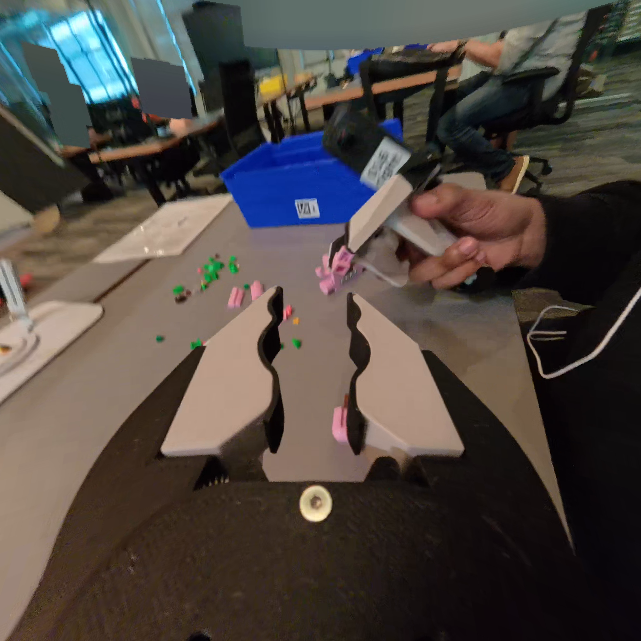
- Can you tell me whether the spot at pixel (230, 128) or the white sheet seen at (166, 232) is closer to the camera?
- The white sheet seen at (166, 232)
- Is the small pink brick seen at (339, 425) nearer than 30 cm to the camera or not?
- Yep
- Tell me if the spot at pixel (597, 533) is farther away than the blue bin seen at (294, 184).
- Nope
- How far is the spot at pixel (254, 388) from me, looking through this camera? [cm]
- 8 cm
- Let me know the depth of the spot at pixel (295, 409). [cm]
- 24 cm
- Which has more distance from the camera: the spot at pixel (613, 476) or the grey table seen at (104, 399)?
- The grey table seen at (104, 399)
